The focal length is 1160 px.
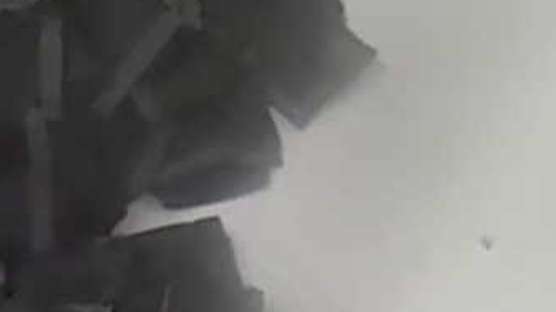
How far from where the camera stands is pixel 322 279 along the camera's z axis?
17.47 inches

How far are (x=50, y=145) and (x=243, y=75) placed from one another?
0.091 metres

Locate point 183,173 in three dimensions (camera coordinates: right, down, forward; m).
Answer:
(-0.038, 0.007, 0.460)

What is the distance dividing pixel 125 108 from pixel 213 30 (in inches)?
2.20

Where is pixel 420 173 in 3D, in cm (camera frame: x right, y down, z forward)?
(5.9, 0.7, 47.9)

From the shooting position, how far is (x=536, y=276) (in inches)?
17.75

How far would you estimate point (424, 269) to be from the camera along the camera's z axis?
0.452 meters

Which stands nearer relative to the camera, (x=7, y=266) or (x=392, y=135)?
(x=7, y=266)

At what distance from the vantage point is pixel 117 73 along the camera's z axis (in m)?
0.458

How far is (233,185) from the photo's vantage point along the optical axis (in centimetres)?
46.4

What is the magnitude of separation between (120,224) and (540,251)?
6.50 inches

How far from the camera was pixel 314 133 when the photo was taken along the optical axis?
485 mm

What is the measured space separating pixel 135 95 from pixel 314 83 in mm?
81

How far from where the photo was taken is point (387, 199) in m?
0.472

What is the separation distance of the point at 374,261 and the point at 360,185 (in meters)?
0.037

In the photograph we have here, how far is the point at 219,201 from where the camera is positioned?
1.506 feet

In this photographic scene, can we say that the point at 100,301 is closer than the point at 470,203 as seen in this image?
Yes

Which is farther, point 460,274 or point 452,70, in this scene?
point 452,70

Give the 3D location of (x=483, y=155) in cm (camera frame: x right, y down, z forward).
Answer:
(8.6, 0.0, 48.6)

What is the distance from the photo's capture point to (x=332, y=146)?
0.483m

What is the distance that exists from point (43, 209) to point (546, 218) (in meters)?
0.199
